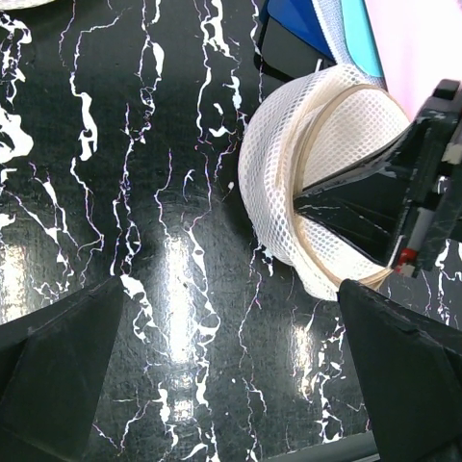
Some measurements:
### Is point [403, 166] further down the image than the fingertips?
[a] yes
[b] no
b

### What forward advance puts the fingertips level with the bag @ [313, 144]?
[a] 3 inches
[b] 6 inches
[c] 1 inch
b

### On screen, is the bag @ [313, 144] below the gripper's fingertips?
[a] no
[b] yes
a

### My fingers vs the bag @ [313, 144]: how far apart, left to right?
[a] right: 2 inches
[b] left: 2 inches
a

